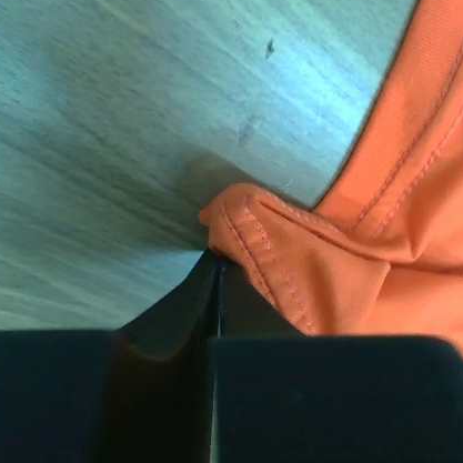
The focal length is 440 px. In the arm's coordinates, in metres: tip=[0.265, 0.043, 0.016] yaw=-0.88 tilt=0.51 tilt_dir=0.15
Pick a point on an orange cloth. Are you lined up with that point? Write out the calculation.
Orange cloth: pixel (449, 232)
Going straight down, the gripper lands at: (217, 241)
Offset right in the picture ≈ 0.096 m
Offset up in the picture ≈ -0.009 m, ignoring height (the point only appears above the landing spot because of the viewpoint)
Picture right, in the arm's axes = (cos(yaw), sin(yaw)) = (cos(-0.88), sin(-0.88)) = (0.637, -0.771)
Picture up, in the arm's axes = (-sin(yaw), cos(yaw)) = (0.771, 0.637)
Move = offset right × picture right + offset up × picture up = 0.096 × (0.637, -0.771) + (-0.009) × (0.771, 0.637) = (0.054, -0.080) m
Target = tip + move = (0.265, 0.043) + (0.054, -0.080) = (0.319, -0.037) m
Distance to move = √(0.054² + (-0.080)²) = 0.097 m
Lined up (within 0.02 m)? 0.097 ≥ 0.02, so no
